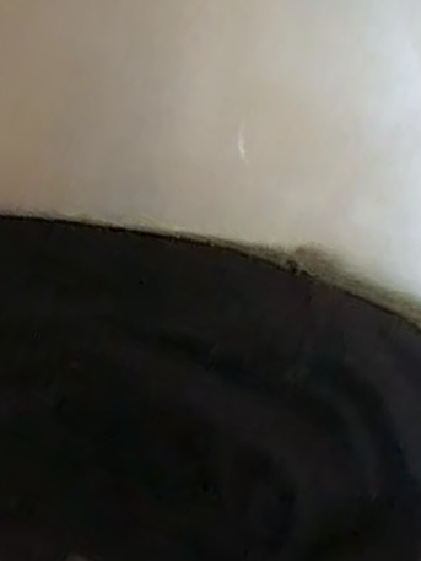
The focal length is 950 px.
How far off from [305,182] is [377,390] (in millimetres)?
139

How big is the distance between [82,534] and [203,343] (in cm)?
12.5

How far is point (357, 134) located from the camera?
517mm

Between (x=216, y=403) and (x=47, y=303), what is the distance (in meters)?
0.106

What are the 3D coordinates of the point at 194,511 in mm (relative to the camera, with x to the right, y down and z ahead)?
(-9, 120, 497)

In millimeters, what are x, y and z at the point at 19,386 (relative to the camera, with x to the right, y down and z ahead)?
(-105, 58, 516)

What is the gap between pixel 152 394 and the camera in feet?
1.638

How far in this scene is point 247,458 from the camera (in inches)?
19.22

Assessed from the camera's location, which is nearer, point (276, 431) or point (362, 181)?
point (276, 431)

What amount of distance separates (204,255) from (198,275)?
17mm

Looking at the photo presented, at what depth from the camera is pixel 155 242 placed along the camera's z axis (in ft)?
1.738

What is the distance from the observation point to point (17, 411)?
0.518 m

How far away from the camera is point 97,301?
0.505 metres

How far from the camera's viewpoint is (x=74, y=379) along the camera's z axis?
511 mm

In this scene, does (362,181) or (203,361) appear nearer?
(203,361)

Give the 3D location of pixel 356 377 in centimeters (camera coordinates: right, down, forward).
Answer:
(6.9, 4.7, 46.4)

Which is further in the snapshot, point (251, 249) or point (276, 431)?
point (251, 249)

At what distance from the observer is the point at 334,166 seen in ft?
1.748

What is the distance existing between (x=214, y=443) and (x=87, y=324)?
0.092m

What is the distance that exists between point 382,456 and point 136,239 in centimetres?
17.6

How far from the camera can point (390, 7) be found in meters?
0.449
